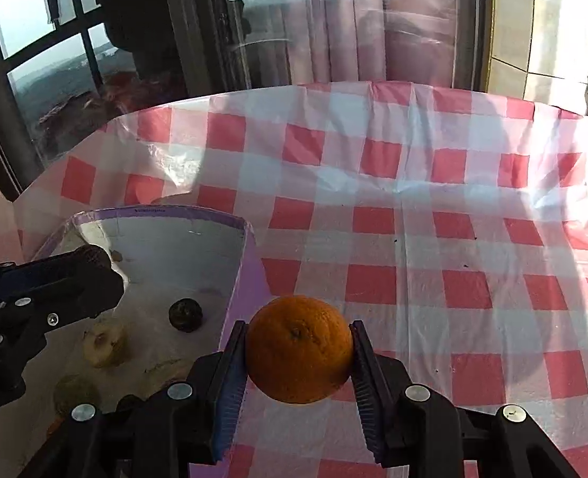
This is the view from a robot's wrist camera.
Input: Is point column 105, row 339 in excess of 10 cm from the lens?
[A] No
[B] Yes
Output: B
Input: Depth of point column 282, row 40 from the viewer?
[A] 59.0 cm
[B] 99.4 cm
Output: A
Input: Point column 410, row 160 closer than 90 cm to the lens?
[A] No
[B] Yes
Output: B
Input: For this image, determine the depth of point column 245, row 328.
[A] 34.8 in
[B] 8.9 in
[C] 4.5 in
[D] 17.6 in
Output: C
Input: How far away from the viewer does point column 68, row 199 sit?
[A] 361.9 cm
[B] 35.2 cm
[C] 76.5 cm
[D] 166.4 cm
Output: B
